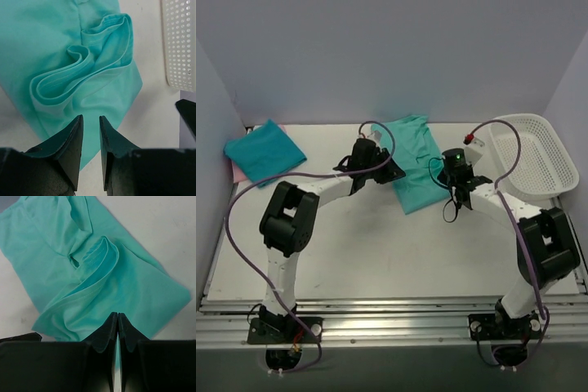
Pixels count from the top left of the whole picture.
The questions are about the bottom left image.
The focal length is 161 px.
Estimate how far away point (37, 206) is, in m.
0.34
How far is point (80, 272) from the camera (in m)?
0.26
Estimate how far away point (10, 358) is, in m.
0.03
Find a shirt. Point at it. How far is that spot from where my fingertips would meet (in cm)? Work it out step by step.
Where the fingertips would meet: pixel (114, 313), depth ~ 14.9 cm
Shirt: pixel (143, 286), depth ~ 24.1 cm
Forward = object depth - fingertip depth = 24.1 - 14.9 = 9.2 cm
Right of the fingertips ~ 4.1 cm
Down from the fingertips ~ -3.0 cm
Total distance = sqrt(forward**2 + right**2 + down**2) = sqrt(9.2**2 + 4.1**2 + (-3.0)**2) = 10.5 cm
